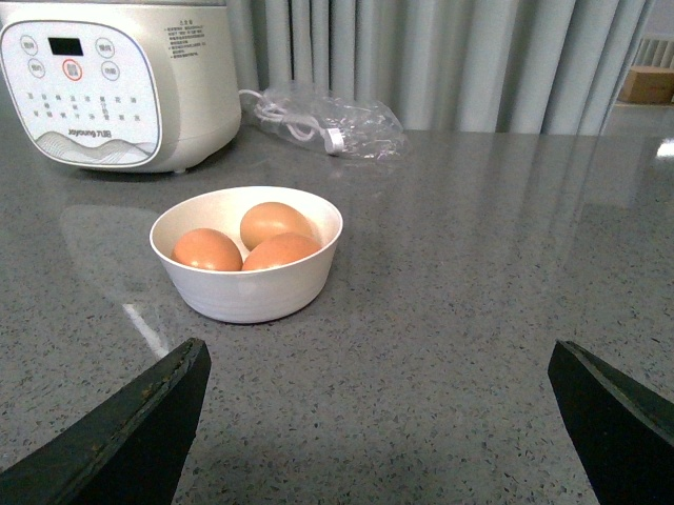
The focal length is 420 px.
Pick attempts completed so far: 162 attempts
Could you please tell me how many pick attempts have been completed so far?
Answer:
162 attempts
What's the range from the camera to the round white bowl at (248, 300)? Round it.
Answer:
23 cm
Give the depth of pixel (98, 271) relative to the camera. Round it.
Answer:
30 cm
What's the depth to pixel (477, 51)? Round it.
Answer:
61 cm
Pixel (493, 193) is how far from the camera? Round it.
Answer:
44 cm
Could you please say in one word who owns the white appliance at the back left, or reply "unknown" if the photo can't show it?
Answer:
Unknown
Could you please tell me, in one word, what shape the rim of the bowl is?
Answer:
Round
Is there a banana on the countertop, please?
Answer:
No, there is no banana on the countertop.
